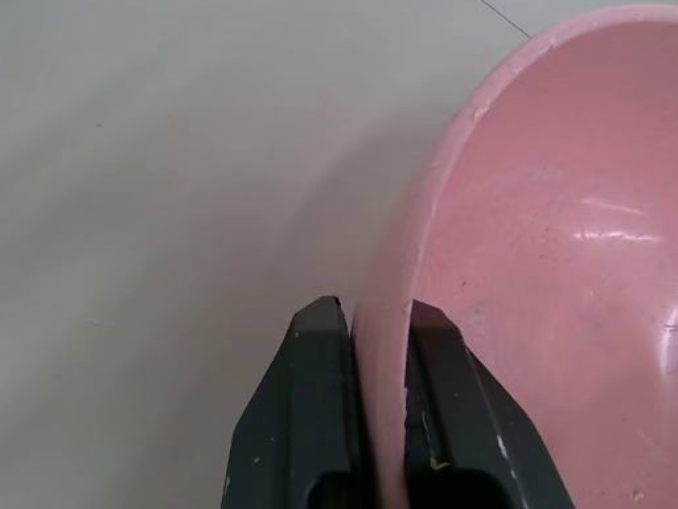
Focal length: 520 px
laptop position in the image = Not visible
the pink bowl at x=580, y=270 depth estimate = 13.3 cm
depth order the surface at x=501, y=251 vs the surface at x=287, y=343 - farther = The surface at x=501, y=251
